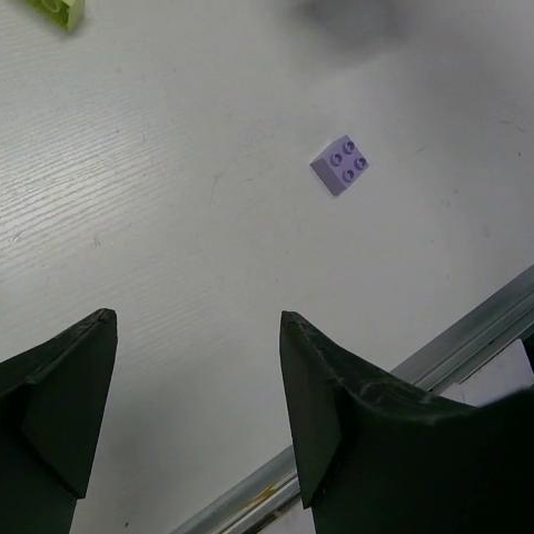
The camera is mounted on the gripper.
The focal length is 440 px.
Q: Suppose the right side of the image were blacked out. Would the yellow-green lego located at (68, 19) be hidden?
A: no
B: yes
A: A: no
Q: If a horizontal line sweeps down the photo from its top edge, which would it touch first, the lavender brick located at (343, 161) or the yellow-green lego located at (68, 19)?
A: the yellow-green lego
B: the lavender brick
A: A: the yellow-green lego
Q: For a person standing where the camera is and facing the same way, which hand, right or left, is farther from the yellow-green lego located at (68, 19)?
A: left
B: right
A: B: right
